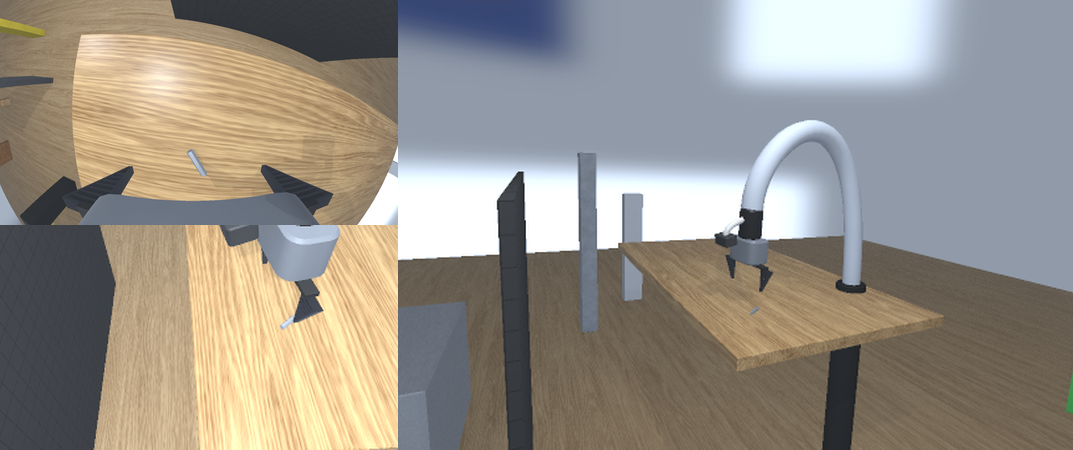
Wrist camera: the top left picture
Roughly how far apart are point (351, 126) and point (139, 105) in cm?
38.6

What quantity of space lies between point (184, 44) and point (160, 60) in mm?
33

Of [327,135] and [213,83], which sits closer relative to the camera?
[213,83]

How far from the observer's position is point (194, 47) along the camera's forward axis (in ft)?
0.556

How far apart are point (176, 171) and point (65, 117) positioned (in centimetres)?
129.7

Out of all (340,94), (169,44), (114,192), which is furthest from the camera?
(340,94)

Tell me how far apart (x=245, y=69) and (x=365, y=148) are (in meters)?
0.407

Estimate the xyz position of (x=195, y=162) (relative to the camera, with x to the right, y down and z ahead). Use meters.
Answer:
(-0.004, 0.062, 0.187)

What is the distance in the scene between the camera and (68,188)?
3.070 feet

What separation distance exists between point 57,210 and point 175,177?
147.4cm

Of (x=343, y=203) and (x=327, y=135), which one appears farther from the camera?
(x=343, y=203)

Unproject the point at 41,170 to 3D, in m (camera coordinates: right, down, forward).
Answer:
(-1.815, 0.663, 1.020)

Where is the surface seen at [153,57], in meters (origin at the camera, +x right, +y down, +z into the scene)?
(-0.054, -0.065, 0.169)

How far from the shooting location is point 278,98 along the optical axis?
0.186 meters

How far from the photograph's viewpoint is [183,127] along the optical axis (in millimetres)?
186

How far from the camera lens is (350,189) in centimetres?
24.7

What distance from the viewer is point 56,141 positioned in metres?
0.972

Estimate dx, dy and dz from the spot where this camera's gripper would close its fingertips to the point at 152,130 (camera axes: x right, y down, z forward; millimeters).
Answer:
(-57, -25, 71)

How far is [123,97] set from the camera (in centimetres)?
17.6

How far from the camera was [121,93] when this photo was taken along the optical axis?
0.175 meters

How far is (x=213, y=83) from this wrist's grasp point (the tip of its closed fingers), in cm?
10.5

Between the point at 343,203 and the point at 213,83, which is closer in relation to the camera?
the point at 213,83

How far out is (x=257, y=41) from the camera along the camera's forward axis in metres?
0.916

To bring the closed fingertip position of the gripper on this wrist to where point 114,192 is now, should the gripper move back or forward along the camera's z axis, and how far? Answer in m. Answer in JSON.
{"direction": "back", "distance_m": 0.036}

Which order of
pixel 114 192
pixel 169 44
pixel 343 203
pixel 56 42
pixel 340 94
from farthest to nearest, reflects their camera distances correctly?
pixel 56 42, pixel 343 203, pixel 340 94, pixel 169 44, pixel 114 192

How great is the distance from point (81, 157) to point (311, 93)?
367 millimetres

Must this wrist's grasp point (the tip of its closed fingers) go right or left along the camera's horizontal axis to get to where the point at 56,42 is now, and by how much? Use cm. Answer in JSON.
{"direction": "left", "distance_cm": 120.7}
